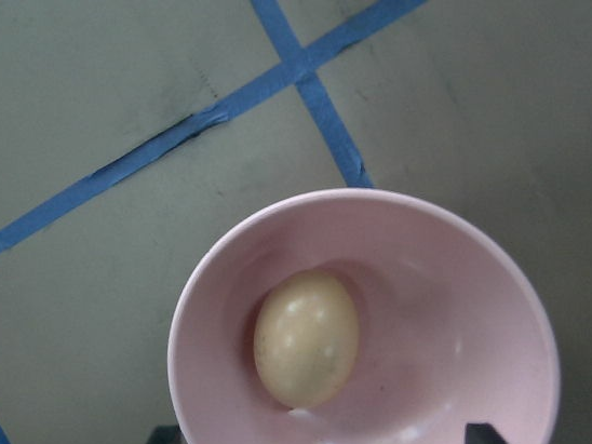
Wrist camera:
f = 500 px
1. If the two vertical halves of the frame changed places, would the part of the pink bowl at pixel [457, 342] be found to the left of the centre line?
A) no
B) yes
B
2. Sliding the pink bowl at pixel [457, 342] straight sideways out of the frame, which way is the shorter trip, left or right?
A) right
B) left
A
